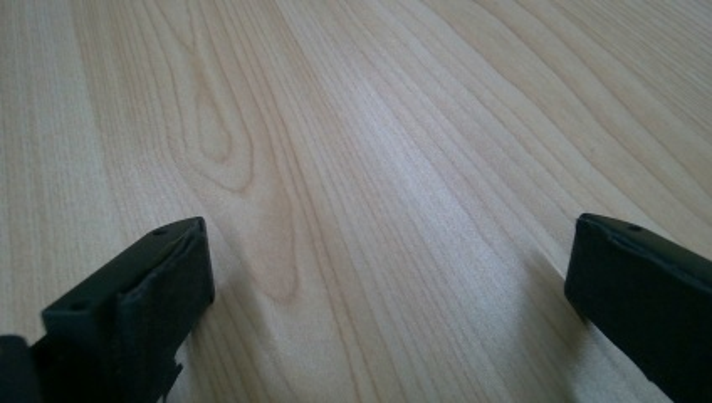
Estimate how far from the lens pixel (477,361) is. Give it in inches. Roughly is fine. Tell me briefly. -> It's 3 inches away.
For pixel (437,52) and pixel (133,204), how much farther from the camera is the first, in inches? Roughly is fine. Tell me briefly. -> Close to 1 inch.
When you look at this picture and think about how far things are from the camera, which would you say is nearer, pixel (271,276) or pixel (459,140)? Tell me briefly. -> Should be pixel (271,276).
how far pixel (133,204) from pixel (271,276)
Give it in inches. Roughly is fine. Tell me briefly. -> Roughly 2 inches in a straight line.
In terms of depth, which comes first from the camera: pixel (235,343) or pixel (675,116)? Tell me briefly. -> Pixel (235,343) is nearer.
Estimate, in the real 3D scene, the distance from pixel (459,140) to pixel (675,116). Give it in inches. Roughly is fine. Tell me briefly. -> Around 3 inches, point to point.
